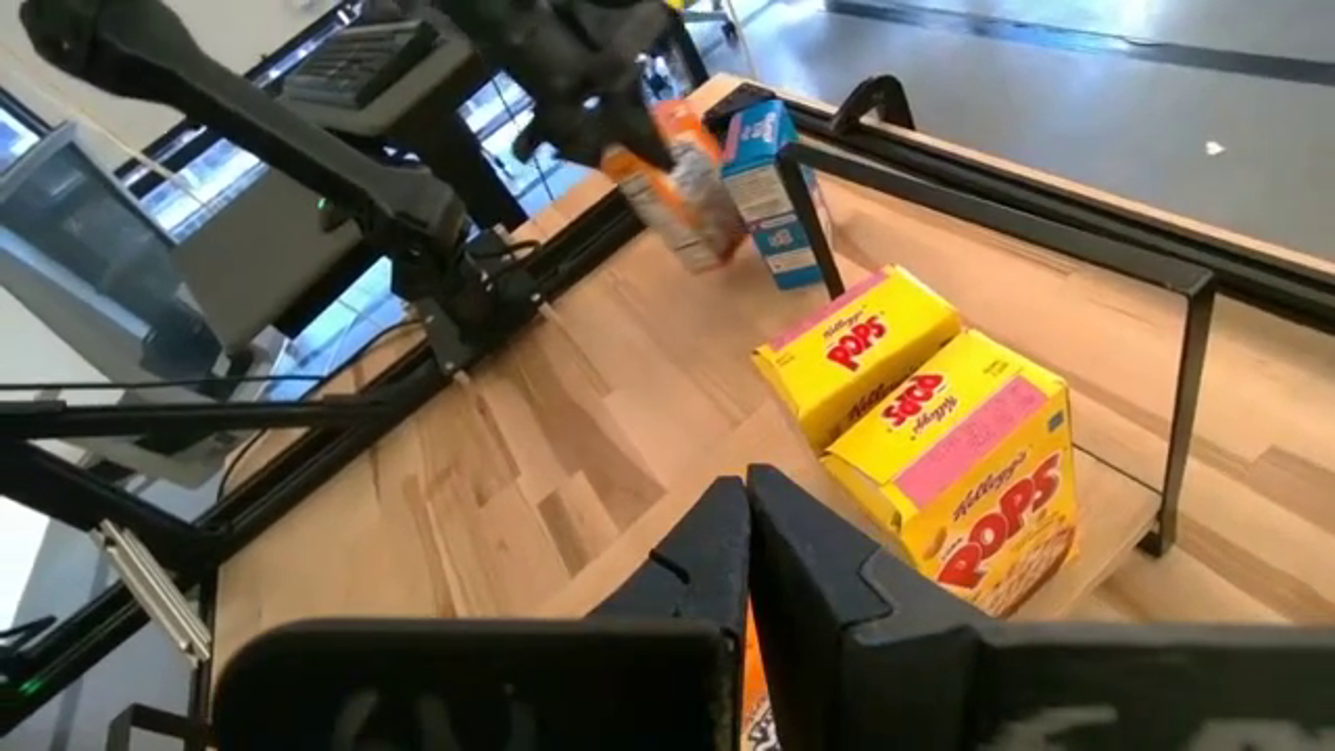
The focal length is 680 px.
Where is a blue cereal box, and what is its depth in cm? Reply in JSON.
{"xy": [762, 132], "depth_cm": 48.2}
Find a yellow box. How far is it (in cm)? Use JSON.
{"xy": [952, 462], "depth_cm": 21.3}
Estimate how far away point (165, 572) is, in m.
0.632
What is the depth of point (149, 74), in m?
0.493
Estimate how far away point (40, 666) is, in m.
0.673
